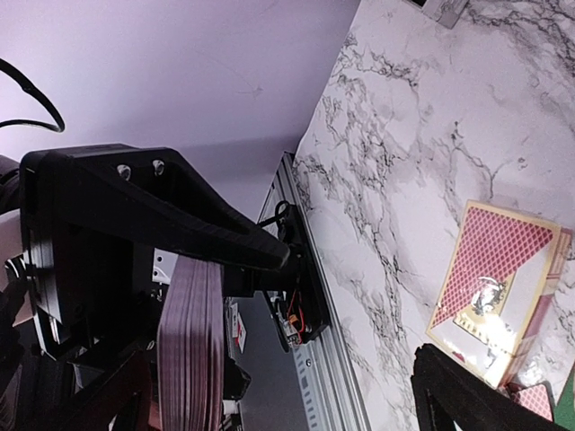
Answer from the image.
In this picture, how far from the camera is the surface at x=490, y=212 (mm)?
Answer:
approximately 145 millimeters
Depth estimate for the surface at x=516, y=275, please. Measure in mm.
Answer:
approximately 123 millimeters
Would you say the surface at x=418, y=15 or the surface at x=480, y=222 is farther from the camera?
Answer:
the surface at x=418, y=15
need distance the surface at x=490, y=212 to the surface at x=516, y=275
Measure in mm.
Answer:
approximately 39 millimeters
